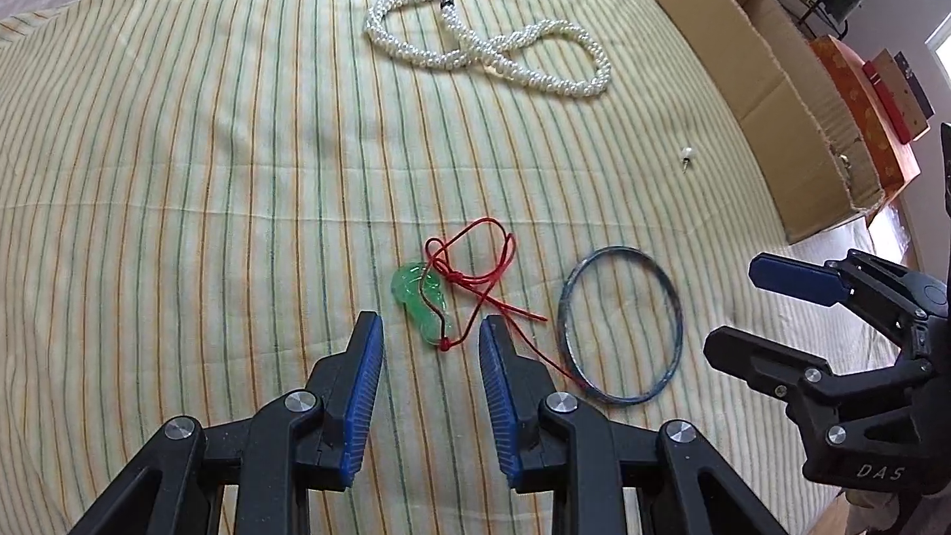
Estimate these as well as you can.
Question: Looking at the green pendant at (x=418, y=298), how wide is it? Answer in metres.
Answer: 0.016 m

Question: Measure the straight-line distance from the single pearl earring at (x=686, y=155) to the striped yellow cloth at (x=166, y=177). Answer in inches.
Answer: 10.4 in

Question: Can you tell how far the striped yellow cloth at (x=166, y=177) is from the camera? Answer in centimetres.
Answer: 13.8 cm

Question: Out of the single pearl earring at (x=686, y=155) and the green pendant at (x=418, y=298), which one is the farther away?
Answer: the single pearl earring

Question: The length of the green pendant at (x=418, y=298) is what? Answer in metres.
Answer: 0.028 m

